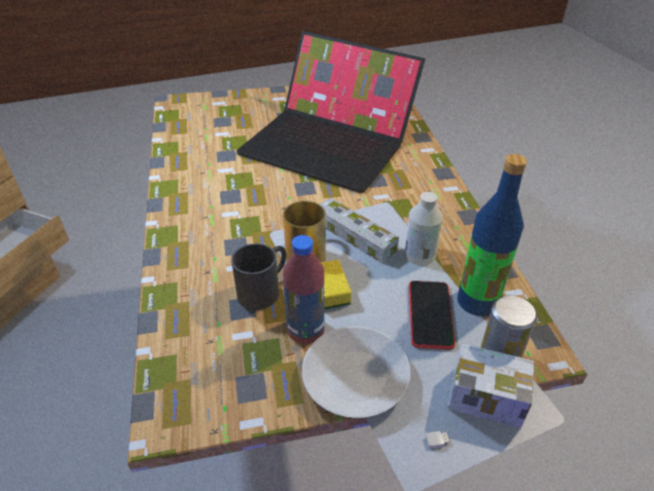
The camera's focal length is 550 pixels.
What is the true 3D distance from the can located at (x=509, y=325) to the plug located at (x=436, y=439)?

Around 19.4 cm.

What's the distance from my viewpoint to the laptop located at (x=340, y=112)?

Around 141.0 cm.

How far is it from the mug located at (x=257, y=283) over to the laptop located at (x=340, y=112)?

Around 65.2 cm.

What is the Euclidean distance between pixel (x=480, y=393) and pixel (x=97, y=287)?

Around 184.4 cm.

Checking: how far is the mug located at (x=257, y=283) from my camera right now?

Around 92.2 cm.

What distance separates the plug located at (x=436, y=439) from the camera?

Around 77.2 cm.

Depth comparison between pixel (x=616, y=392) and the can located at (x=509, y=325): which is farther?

Pixel (x=616, y=392).

